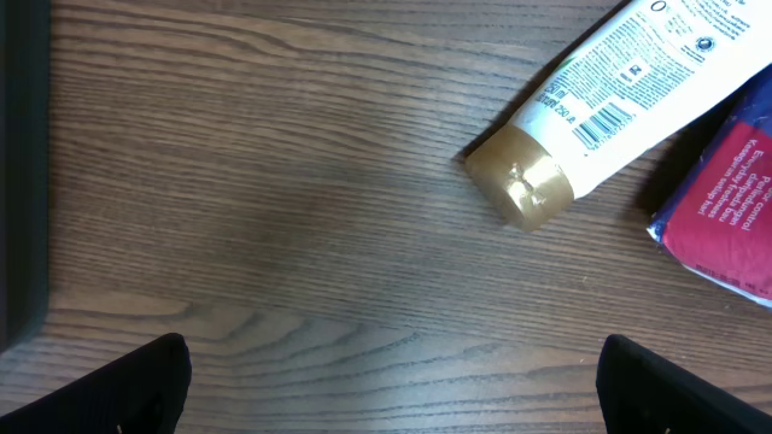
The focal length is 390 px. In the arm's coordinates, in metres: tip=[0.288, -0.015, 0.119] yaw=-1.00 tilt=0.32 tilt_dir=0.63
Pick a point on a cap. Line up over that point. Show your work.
Cap: at (515, 172)
Going straight down, the gripper lands at: (390, 247)
Error right in the picture ≈ 0.054 m
Error up in the picture ≈ 0.044 m
Picture right, in the arm's axes = (cos(yaw), sin(yaw)) = (cos(-1.00), sin(-1.00)) = (0.540, -0.841)
Picture up, in the arm's axes = (-sin(yaw), cos(yaw)) = (0.841, 0.540)
Move = error right × picture right + error up × picture up = 0.054 × (0.540, -0.841) + 0.044 × (0.841, 0.540) = (0.066, -0.022) m
Target = tip + move = (0.288, -0.015) + (0.066, -0.022) = (0.354, -0.037) m
Length of the move = √(0.066² + (-0.022)²) = 0.070 m
Lined up already (within 0.02 m)? 0.070 ≥ 0.02, so no
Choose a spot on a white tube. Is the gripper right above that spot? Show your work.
White tube: at (677, 52)
Going straight down, the gripper lands at: (390, 247)
Error right in the picture ≈ 0.125 m
Error up in the picture ≈ 0.096 m
Picture right, in the arm's axes = (cos(yaw), sin(yaw)) = (cos(-1.00), sin(-1.00)) = (0.540, -0.841)
Picture up, in the arm's axes = (-sin(yaw), cos(yaw)) = (0.841, 0.540)
Move = error right × picture right + error up × picture up = 0.125 × (0.540, -0.841) + 0.096 × (0.841, 0.540) = (0.148, -0.053) m
Target = tip + move = (0.288, -0.015) + (0.148, -0.053) = (0.436, -0.068) m
Length of the move = √(0.148² + (-0.053)²) = 0.157 m
Lined up (within 0.02 m)? 0.157 ≥ 0.02, so no
